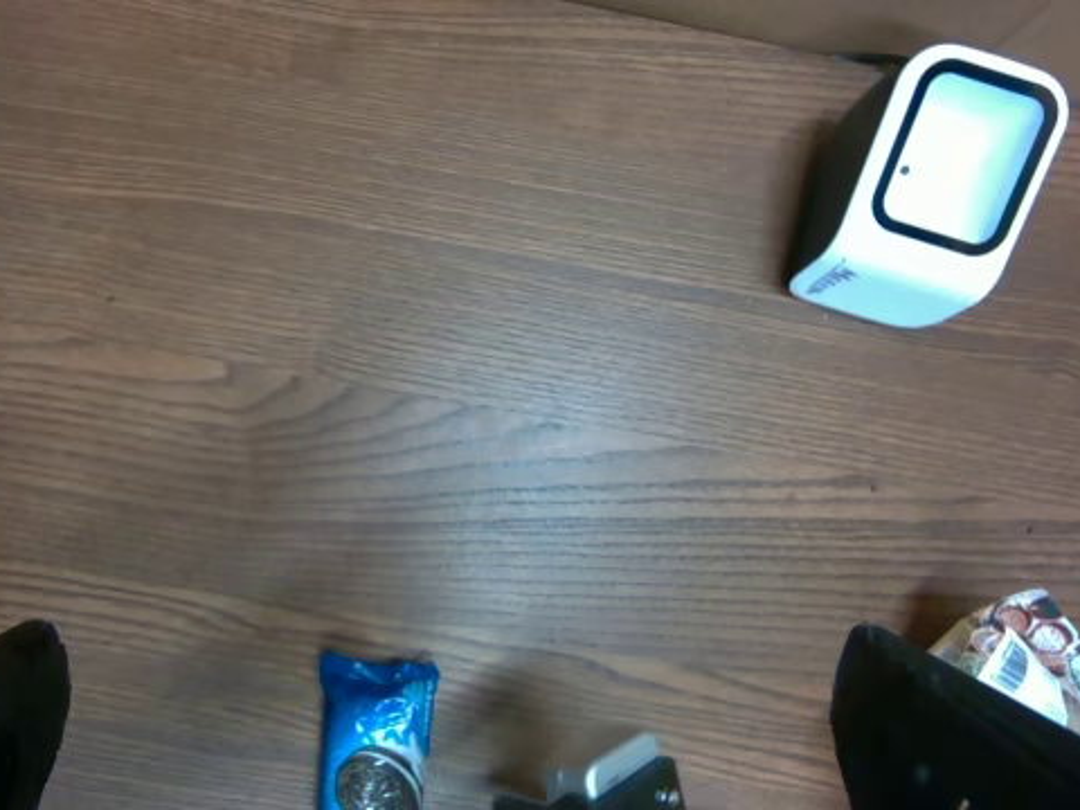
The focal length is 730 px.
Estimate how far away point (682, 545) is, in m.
0.407
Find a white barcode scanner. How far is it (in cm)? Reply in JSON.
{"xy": [941, 149], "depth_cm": 36.1}
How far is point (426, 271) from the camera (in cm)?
41.5
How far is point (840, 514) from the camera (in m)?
0.415
